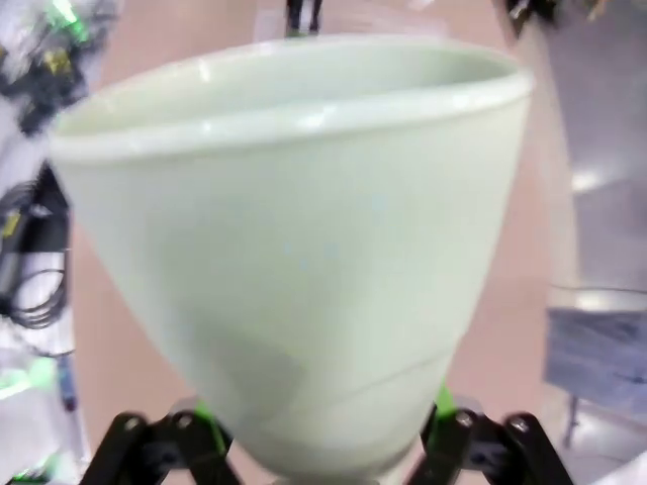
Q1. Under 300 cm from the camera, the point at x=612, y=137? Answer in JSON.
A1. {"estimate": true}

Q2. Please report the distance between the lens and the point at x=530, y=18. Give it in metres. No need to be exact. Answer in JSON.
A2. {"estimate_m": 1.47}

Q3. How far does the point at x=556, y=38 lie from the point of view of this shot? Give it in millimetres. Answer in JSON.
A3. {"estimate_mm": 1492}

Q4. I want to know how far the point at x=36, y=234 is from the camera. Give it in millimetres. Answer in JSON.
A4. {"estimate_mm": 448}

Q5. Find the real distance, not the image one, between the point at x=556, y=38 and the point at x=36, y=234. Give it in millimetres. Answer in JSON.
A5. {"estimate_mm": 2317}

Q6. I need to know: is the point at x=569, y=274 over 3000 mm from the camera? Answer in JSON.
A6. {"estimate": false}

